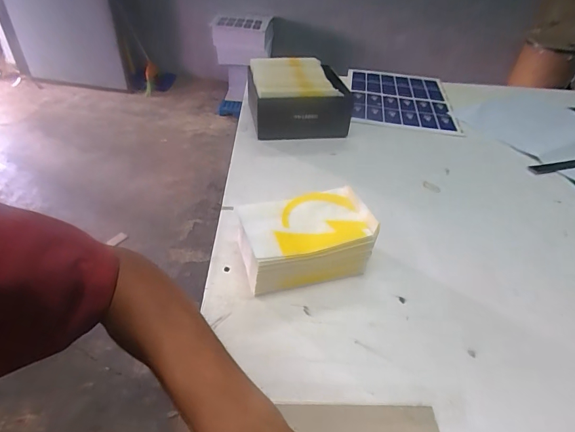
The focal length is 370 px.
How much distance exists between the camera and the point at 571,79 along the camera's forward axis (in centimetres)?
213.6

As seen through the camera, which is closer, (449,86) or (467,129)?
(467,129)

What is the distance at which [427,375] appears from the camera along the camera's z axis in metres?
0.462

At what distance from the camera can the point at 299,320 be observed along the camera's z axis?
1.670 feet

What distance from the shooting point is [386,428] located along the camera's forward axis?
41.1 cm

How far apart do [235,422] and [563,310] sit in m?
0.533

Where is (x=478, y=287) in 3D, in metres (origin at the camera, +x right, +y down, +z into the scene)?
(0.299, 0.112, 0.576)

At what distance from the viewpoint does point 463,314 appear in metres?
0.537

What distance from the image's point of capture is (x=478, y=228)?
688 millimetres

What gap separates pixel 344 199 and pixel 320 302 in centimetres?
16.8

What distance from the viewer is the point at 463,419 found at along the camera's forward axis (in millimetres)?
426

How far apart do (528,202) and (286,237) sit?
0.531 m

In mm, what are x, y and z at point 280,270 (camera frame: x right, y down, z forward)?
(-9, 76, 515)

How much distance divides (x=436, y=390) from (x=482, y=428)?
0.058 metres

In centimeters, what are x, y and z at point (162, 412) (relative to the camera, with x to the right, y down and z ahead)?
(-36.5, 57.5, 108.2)

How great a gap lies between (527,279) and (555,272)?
53 mm

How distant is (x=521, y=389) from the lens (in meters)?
0.453

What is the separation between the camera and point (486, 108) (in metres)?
1.038

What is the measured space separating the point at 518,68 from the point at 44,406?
274.0cm

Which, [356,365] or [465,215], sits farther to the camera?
[465,215]

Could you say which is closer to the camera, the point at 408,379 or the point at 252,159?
the point at 408,379

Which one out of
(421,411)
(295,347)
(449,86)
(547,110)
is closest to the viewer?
(421,411)

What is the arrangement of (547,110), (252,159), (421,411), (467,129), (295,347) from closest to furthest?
(421,411), (295,347), (252,159), (467,129), (547,110)
